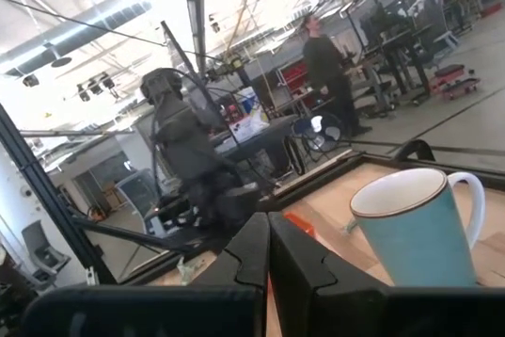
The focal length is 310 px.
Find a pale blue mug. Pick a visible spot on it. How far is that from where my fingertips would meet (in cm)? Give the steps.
Where the fingertips would meet: at (268, 223), depth ≈ 10.9 cm
Pale blue mug: at (402, 207), depth ≈ 27.4 cm
Ahead = object depth − fingertip depth = 27.4 − 10.9 = 16.5 cm
Right of the fingertips ≈ 13.7 cm
Down from the fingertips ≈ 1.4 cm
Distance = √(ahead² + right² + down²) = √(16.5² + 13.7² + 1.4²) = 21.5 cm
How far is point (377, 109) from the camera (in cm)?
400.5
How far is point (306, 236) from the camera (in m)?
0.08
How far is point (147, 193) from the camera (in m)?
2.75
